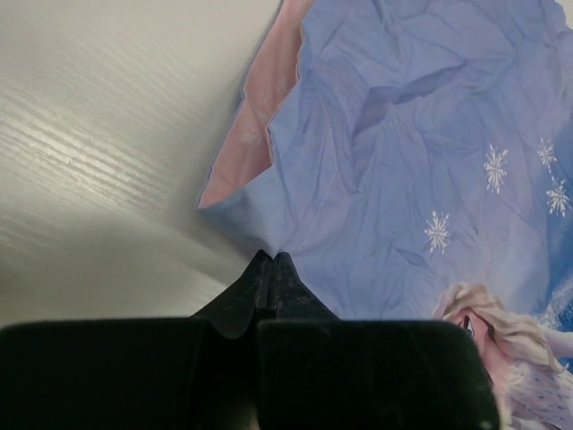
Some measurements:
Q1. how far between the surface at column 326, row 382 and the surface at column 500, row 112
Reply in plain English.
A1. Estimated: 34.4 cm.

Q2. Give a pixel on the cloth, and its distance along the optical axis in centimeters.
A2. column 403, row 134, 23.9 cm

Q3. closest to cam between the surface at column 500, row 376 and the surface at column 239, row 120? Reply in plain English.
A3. The surface at column 239, row 120 is nearer the lens.

